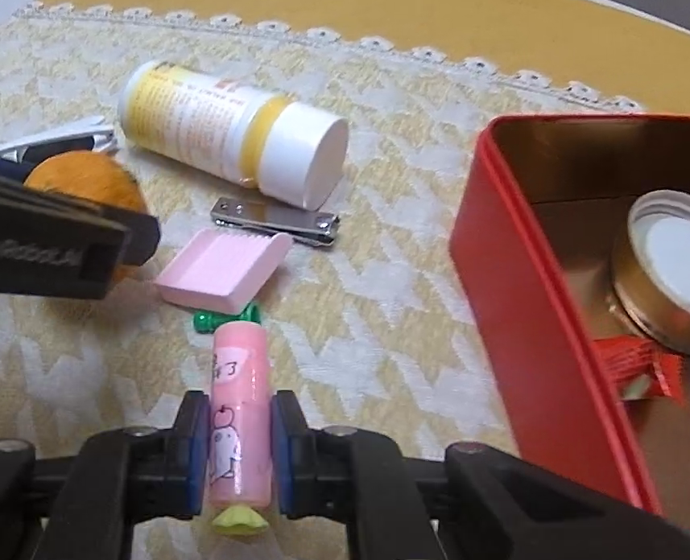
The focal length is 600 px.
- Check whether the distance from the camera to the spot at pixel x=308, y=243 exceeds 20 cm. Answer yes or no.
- Yes
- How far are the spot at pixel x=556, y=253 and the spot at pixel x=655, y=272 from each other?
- 4.9 cm
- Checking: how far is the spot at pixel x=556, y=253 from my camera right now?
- 26.0 cm
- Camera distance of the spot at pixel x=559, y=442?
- 17.8 cm
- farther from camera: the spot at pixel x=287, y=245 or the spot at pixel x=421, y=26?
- The spot at pixel x=421, y=26
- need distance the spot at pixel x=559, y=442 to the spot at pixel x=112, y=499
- 14.8 cm
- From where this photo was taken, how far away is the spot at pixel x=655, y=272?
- 22.7 cm
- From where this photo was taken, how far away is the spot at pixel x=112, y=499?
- 7.1 cm
